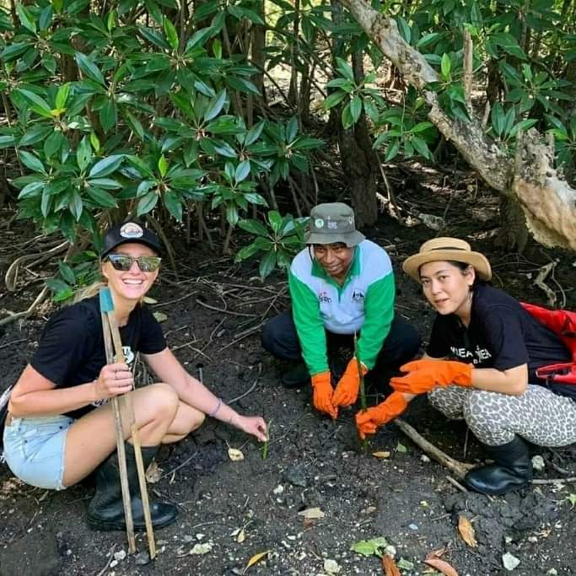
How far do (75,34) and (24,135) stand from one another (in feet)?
1.97

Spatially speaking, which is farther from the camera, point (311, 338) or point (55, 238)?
point (55, 238)

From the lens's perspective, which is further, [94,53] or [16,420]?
[94,53]

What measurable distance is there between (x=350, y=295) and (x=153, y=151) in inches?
35.2

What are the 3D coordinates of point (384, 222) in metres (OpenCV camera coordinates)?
(0.58, -0.40, 4.26)

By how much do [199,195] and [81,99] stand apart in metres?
0.52

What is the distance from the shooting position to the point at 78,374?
207cm

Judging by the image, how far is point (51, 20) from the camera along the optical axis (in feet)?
8.21

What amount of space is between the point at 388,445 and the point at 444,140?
9.39 feet

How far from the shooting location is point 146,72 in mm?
2391

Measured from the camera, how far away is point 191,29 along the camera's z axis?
3189mm

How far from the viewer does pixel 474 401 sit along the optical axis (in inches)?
86.3

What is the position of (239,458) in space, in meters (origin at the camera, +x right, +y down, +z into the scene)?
(-0.17, 0.61, 2.52)

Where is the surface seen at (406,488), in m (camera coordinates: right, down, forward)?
(0.39, 0.66, 2.32)

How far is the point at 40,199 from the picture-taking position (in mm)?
2492

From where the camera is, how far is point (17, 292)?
12.2 ft

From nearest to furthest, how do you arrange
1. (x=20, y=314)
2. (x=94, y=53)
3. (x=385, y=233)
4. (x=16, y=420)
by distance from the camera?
(x=16, y=420)
(x=94, y=53)
(x=20, y=314)
(x=385, y=233)

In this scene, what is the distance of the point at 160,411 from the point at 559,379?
1259 mm

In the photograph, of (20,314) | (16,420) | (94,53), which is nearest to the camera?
(16,420)

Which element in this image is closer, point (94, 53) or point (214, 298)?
point (94, 53)

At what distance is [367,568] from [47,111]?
1.75 metres

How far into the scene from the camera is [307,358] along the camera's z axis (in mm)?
2705

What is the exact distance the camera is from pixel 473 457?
96.9 inches
